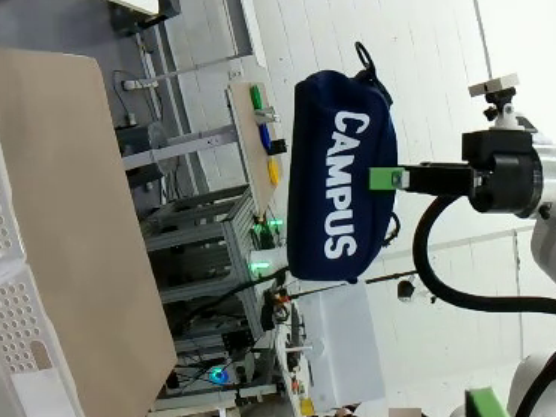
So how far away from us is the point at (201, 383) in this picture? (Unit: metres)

2.34 m

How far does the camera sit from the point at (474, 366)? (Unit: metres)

3.75 m

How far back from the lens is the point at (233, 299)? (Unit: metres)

2.39 m

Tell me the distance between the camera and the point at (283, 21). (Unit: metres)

3.35 m

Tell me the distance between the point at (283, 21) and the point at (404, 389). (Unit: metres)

2.73 m

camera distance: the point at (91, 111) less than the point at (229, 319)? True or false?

true

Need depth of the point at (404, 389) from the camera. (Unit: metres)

3.80 m

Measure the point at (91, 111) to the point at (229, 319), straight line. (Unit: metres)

1.71 m

